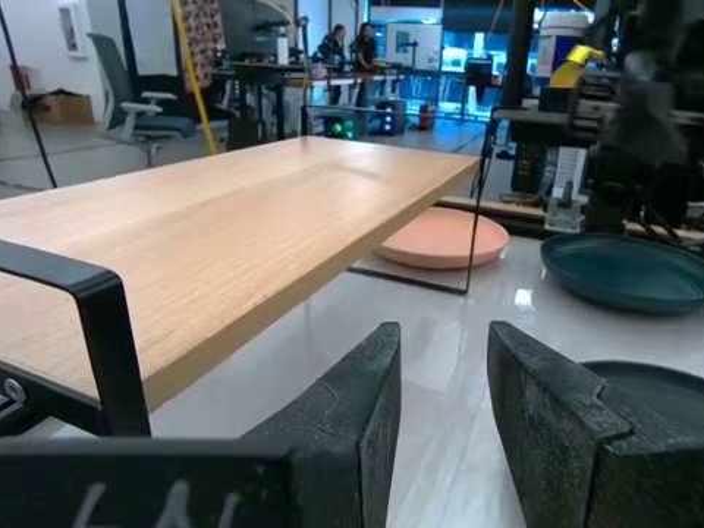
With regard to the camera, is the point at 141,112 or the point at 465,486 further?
the point at 141,112

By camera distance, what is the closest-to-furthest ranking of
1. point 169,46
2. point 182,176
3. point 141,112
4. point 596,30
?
point 182,176, point 596,30, point 141,112, point 169,46

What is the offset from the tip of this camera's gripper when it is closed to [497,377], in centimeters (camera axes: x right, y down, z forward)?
(0.8, 0.2, -1.5)

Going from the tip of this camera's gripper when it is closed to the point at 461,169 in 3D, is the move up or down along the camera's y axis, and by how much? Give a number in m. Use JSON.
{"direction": "up", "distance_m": 0.102}

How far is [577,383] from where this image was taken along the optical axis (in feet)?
0.229

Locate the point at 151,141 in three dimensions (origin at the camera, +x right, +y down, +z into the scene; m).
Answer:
(-1.370, -0.846, 3.439)

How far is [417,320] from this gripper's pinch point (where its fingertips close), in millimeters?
359

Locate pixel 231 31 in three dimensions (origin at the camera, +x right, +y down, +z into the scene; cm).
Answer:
(-91.8, -178.7, 376.6)

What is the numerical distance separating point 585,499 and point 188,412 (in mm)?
329

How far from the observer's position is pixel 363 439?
6.1cm

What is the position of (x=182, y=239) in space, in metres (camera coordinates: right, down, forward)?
(-0.084, -0.012, 0.247)

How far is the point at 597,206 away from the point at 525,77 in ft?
1.544

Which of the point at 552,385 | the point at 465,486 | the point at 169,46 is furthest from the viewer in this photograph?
the point at 169,46

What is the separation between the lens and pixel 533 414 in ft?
0.245

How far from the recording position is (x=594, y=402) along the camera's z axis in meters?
0.064

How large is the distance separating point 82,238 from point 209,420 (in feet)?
0.505

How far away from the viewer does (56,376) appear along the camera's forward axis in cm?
14.9

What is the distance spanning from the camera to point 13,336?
6.54 inches

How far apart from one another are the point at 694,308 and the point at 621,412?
486mm

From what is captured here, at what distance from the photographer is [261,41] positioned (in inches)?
149.60

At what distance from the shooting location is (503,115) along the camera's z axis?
38.60 inches

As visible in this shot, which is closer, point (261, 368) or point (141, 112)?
point (261, 368)

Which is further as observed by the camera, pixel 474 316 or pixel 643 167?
pixel 643 167

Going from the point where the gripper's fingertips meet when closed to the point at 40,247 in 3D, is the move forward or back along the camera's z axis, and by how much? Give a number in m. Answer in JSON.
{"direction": "forward", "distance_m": 0.127}

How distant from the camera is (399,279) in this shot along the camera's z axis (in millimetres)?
547

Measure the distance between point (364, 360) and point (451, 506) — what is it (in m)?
0.225

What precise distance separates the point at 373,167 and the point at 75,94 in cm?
612.1
